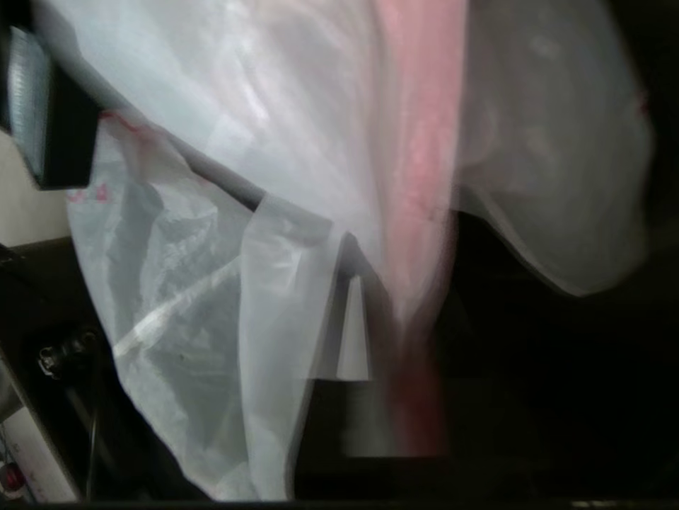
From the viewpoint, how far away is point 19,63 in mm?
146

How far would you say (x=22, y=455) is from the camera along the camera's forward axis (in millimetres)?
383

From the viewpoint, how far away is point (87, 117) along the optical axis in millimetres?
151

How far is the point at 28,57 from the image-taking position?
143 millimetres

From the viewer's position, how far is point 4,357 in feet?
1.18
